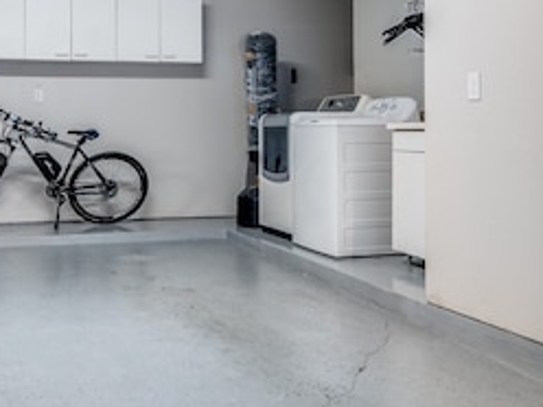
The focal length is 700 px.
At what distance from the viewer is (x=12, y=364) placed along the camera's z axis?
2.65 metres

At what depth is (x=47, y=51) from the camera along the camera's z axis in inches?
225

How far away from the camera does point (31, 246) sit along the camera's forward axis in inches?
208

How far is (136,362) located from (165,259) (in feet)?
7.31

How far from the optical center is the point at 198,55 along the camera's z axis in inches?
245

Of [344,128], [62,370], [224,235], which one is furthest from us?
[224,235]

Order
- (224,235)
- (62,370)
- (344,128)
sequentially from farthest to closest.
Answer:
1. (224,235)
2. (344,128)
3. (62,370)

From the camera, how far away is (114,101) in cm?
631

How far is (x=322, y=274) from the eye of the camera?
428 cm

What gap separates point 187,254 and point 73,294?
1408mm

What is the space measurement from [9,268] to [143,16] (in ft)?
8.70

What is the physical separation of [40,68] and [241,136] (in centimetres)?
205

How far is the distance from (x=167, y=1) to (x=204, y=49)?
71 centimetres

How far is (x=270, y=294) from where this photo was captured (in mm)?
3961

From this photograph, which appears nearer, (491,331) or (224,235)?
(491,331)

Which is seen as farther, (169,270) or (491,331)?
(169,270)

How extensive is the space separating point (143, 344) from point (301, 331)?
725mm

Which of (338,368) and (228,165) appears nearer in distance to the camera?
(338,368)

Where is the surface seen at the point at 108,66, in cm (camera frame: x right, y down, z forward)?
(-152, -127, 623)

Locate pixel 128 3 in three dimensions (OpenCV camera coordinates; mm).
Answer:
(-1276, -1775, 5924)

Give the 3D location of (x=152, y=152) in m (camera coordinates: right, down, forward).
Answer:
(-1.15, -0.49, 6.52)

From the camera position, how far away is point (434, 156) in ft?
10.5

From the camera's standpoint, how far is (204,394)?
2.44m
